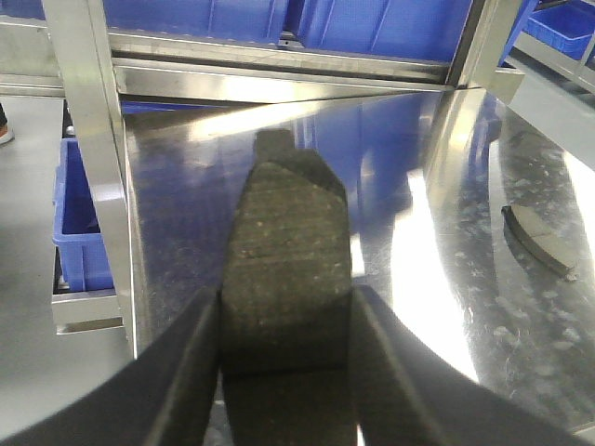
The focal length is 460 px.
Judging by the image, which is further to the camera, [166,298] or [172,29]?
[172,29]

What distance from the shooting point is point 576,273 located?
1.557 feet

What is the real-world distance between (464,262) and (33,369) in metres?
1.249

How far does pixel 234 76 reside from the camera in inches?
26.10

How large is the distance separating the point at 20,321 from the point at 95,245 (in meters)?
0.658

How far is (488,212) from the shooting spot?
0.542 metres

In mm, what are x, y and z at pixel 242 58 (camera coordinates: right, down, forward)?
(-68, -219, 695)

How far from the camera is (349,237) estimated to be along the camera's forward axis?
116 mm

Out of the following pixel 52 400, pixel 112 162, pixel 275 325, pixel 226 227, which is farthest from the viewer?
pixel 52 400

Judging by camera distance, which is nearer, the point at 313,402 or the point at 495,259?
the point at 313,402

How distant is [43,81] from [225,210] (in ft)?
1.109

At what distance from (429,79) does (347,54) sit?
17.2 cm

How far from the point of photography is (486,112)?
74.3cm

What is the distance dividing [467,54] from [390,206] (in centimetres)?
39.0

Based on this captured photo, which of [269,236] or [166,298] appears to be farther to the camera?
[166,298]

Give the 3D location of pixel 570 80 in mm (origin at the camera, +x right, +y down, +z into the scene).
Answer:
(1643, -710, 2677)

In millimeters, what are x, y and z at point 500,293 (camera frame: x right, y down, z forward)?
(206, 88, 446)

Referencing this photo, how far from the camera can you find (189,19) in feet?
2.392

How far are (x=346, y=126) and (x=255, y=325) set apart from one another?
1.920ft

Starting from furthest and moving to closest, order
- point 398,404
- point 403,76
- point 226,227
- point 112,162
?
point 403,76 > point 112,162 > point 226,227 > point 398,404

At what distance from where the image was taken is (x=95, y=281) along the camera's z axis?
101.1 cm

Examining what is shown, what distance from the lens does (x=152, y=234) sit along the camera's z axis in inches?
18.17

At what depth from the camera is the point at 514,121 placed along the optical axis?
0.728 m
